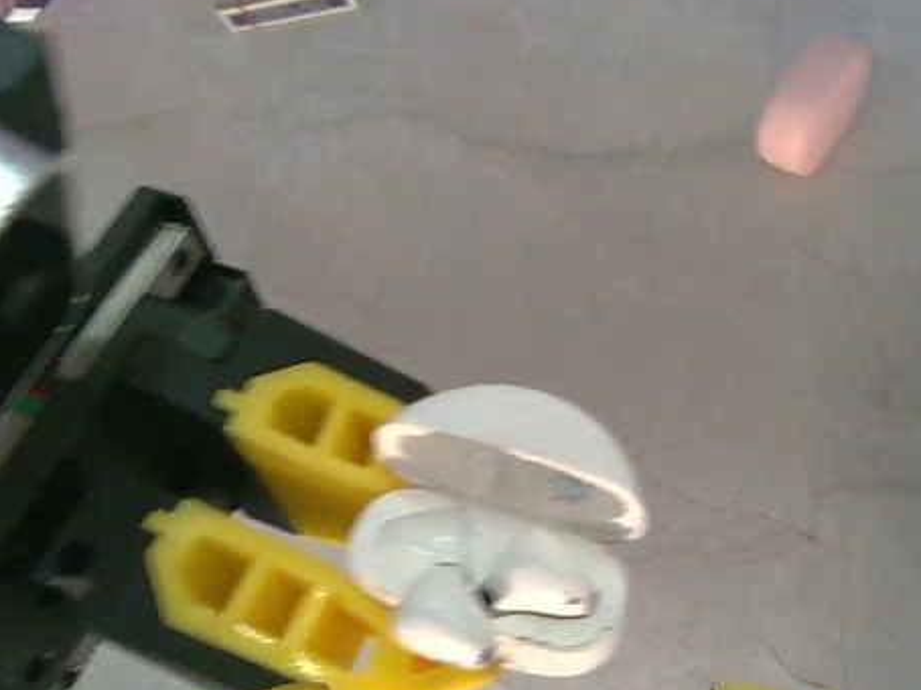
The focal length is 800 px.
1. Disregarding distance from the camera, which is smaller: the pink case at [814, 102] or the lid at [508, 447]? Format: JSON
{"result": "lid"}
2. With the gripper camera fixed, should the pink case at [814, 102] be shifted right or left to centre it horizontally? Format: JSON
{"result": "left"}
3. On the screen, which way vertically is the pink case at [814, 102] from the lid at [508, 447]? Up or down? Format: JSON
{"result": "up"}
4. To bring the lid at [508, 447] to the pink case at [814, 102], is the motion to the right or to the left in the image? Format: JSON
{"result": "right"}
5. With the lid at [508, 447] as the destination, does the pink case at [814, 102] travel closer to the camera or farther from the camera? Format: JSON
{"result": "closer"}
